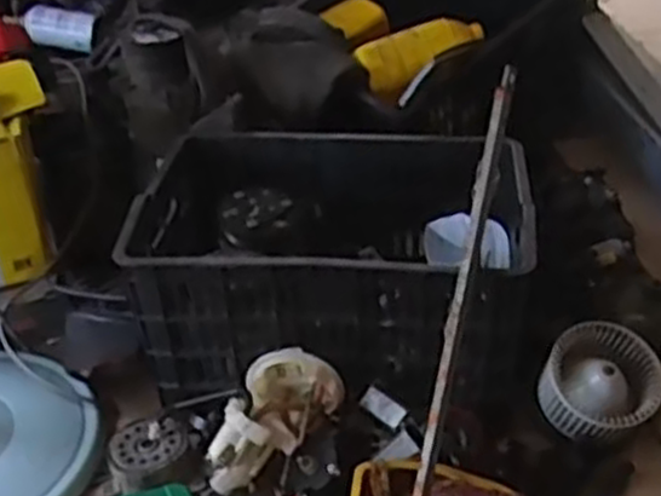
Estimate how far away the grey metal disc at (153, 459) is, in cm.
110.7
